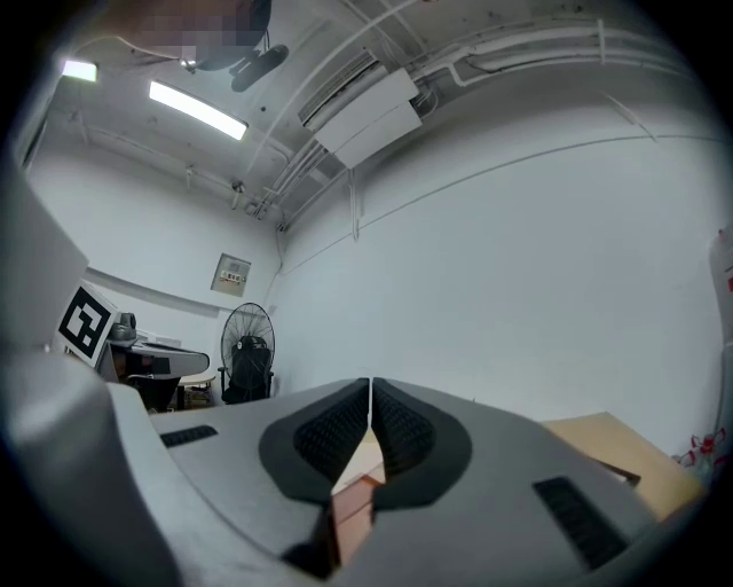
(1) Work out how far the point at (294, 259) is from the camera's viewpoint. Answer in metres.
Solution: 2.310 metres
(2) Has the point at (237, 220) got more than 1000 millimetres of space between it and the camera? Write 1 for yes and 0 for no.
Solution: 1
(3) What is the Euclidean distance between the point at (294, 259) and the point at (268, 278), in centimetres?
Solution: 61.3 centimetres
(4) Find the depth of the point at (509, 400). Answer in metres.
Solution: 0.553 metres
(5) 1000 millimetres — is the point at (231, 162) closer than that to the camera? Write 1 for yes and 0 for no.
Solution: 0
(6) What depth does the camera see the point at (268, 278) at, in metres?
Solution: 2.500 metres
